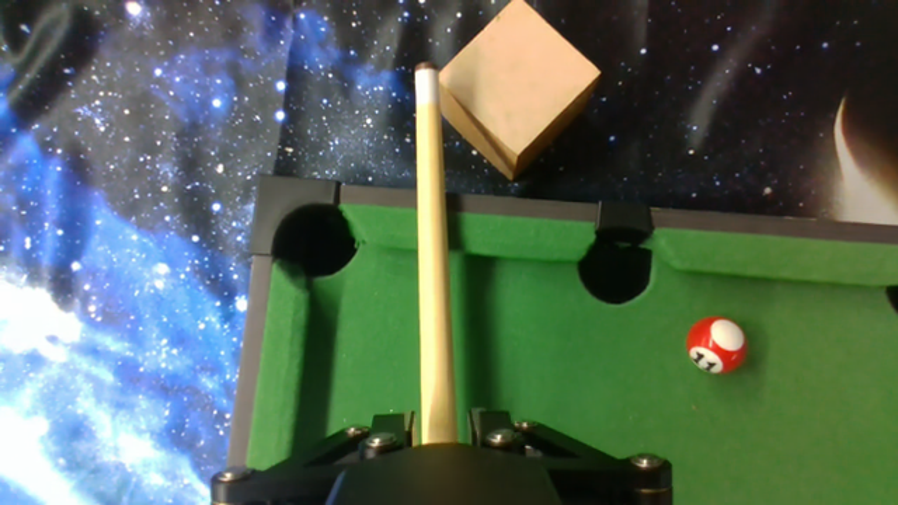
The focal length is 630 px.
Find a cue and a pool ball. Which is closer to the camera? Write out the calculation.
Cue: at (438, 272), depth ≈ 23.5 cm
Pool ball: at (716, 341), depth ≈ 27.3 cm
Comparison: 23.5 < 27.3
Closer: cue
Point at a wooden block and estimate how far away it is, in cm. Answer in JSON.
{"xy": [519, 82], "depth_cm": 30.7}
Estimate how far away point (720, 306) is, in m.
0.296
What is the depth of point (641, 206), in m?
0.287
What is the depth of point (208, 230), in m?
0.363
